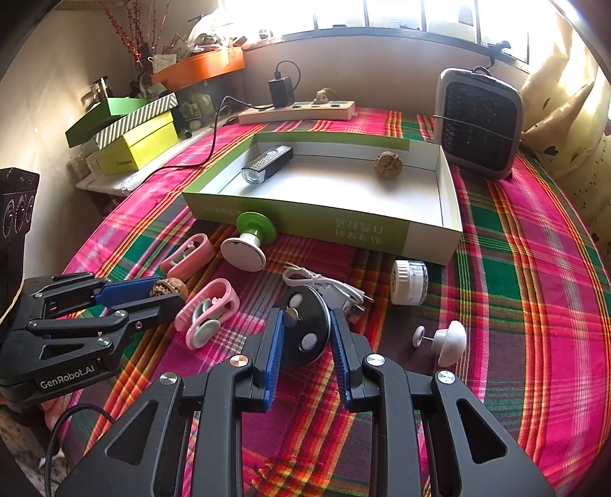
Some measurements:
How much more remote from the camera is point (195, 208) than point (315, 325) (inches)? 4.0 in
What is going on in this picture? Black robotic grippers reach over a table with a colourful plaid cloth, where small household items lie around a shallow green and white box.
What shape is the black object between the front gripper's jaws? A round, flat disc
How far apart, point to point, are point (393, 123) and the black disc at (306, 337) (inches)? 16.6 in
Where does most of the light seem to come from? The bright window at the back
camera to the black disc at (306, 337) distance pls
In inches, please. 4.4 in
